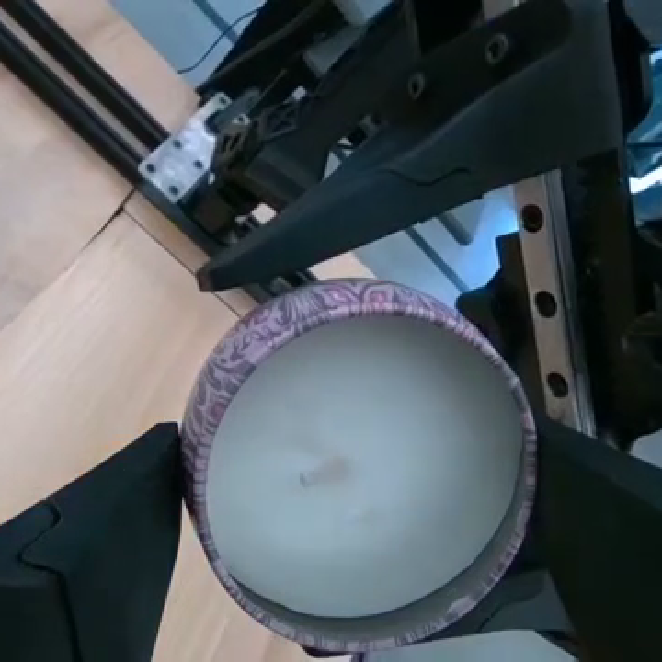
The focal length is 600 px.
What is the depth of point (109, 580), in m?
0.07
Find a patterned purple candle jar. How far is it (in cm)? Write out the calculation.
Location: (359, 464)
Endpoints: (195, 519), (528, 408)
Size in the image = sqrt((528 - 195)**2 + (519 - 408)**2) = 351 px
True size ~ 5.6 cm
Distance from the camera = focal length * true size / size in the image = 600 * 5.6 / 351 = 9.6 cm
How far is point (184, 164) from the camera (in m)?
0.62
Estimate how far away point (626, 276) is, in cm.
12.6
